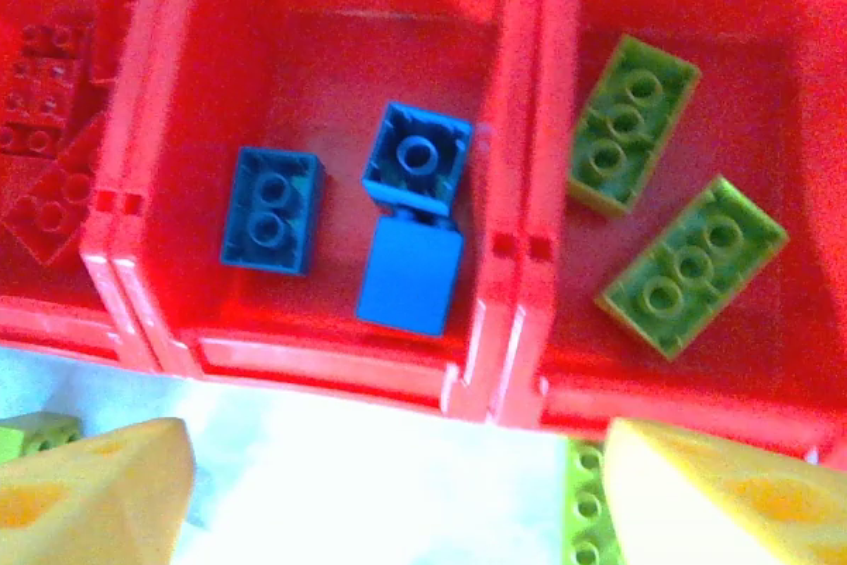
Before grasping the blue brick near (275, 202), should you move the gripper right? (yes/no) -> no
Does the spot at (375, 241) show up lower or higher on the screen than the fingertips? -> higher
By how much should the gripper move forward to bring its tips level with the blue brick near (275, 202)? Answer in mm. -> 142
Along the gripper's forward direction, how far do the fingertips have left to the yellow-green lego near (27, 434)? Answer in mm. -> 88
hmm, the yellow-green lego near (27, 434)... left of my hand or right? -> left
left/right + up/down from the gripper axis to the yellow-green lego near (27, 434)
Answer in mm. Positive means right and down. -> (-142, 87)
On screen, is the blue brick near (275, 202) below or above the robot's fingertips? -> above
